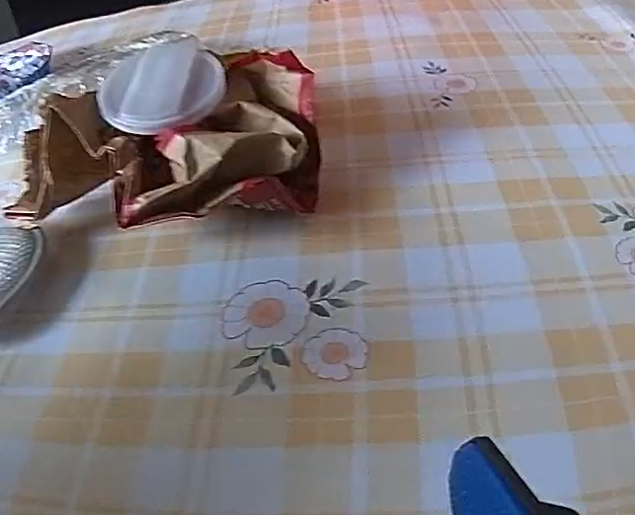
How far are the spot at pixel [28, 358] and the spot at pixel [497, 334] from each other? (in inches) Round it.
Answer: The distance is about 8 inches.
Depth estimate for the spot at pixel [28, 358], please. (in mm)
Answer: The camera is 259 millimeters from the spot at pixel [28, 358].
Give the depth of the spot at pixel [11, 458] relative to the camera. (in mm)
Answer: 218 millimeters, roughly.
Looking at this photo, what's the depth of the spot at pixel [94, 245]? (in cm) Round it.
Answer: 32 centimeters.
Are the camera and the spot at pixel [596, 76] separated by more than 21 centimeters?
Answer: yes
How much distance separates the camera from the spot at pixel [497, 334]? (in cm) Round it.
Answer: The depth is 24 centimeters.
